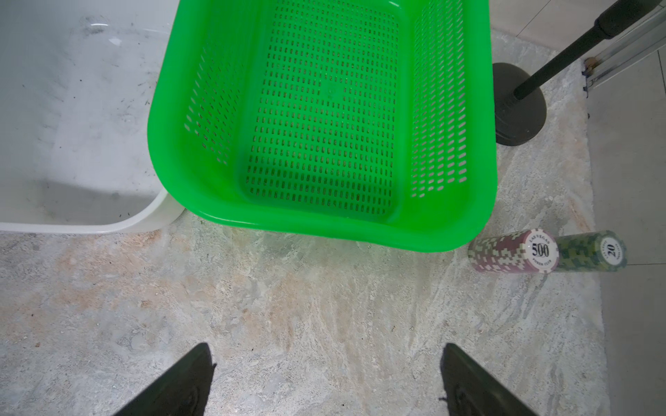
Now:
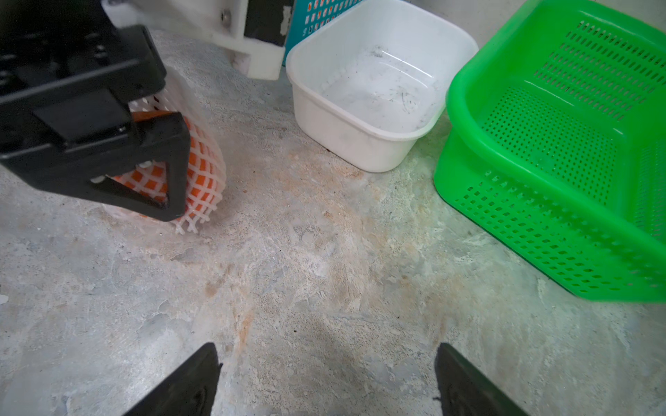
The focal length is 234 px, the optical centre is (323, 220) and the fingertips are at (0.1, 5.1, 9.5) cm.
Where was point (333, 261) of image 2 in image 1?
[174, 345]
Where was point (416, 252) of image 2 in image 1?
[246, 279]
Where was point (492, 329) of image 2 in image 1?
[328, 301]
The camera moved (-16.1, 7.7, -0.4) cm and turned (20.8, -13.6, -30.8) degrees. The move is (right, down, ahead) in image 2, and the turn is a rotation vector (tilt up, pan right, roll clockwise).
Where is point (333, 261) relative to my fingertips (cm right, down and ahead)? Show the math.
Same point in image 1: (174, 345)
Lens distortion: small
Corrected for the turn = (174, 345) rotated by (-20.8, 13.6, 30.8) degrees = (155, 350)
Parallax in x = 155 - 333 = -178 px
Pixels from centre = 155 - 323 = -168 px
Depth = (focal length * move right - pixels from centre * move ahead) / parallax = (234 * (-16.1) - (-168) * (-0.4)) / (-178) = (-3767.4 - 67.2) / (-178) = -3834.6 / (-178) = 21.5 cm
Right of the camera ~ 1.0 cm
Down from the camera ~ 3.6 cm
Offset = (right, down, depth) - fingertips = (1.0, 3.6, 21.5) - (0.1, 5.1, 9.5) = (0.9, -1.5, 12.0) cm
Would the fingertips close on that exact spot? no
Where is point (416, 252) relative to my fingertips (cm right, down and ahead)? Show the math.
Same point in image 1: (246, 279)
Lens distortion: small
Corrected for the turn = (246, 279) rotated by (-20.8, 13.6, 30.8) degrees = (252, 331)
Parallax in x = 252 - 416 = -164 px
Pixels from centre = 252 - 323 = -71 px
Depth = (focal length * move right - pixels from centre * move ahead) / parallax = (234 * (-16.1) - (-71) * (-0.4)) / (-164) = (-3767.4 - 28.4) / (-164) = -3795.8 / (-164) = 23.1 cm
Right of the camera ~ 9.2 cm
Down from the camera ~ 3.0 cm
Offset = (right, down, depth) - fingertips = (9.2, 3.0, 23.1) - (0.1, 5.1, 9.5) = (9.1, -2.1, 13.6) cm
Would the fingertips close on that exact spot? no
